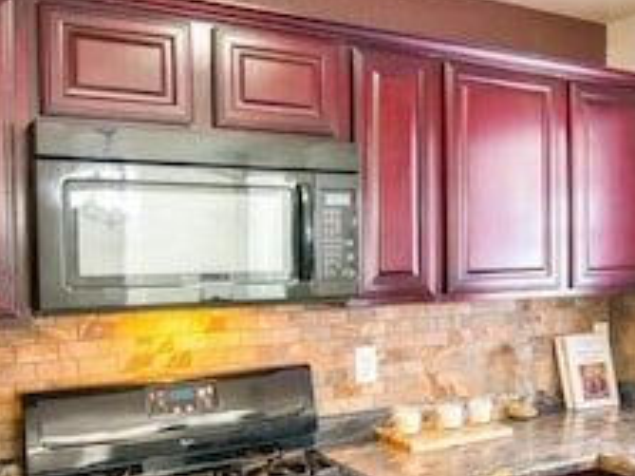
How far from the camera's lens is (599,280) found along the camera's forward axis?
9.42 ft

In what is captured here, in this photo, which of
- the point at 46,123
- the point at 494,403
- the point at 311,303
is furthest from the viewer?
the point at 494,403

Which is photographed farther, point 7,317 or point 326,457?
point 326,457

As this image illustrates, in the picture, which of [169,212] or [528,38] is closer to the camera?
[169,212]

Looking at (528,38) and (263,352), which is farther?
(528,38)

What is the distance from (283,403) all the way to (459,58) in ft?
4.06

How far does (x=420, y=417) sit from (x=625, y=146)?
1.29 metres

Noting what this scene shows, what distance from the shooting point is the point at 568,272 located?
111 inches

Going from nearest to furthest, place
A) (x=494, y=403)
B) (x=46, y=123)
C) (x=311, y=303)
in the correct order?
(x=46, y=123) < (x=311, y=303) < (x=494, y=403)

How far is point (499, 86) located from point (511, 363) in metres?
1.08

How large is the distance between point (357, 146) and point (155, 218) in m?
0.62

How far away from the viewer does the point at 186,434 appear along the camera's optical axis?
2484mm

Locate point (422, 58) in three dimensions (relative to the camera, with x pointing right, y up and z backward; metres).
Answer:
(0.35, 0.56, -2.57)

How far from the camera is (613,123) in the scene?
2917 mm

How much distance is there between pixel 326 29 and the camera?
8.00 ft

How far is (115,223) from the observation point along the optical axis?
2.16m

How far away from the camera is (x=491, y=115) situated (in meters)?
2.68

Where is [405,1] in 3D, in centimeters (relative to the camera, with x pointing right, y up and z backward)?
(34, 84, -295)

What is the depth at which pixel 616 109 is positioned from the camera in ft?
9.58

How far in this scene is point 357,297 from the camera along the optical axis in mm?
2442

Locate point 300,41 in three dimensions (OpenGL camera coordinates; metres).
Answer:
(-0.02, 0.56, -2.42)

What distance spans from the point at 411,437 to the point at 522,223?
82 cm

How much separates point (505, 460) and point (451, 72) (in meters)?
1.24
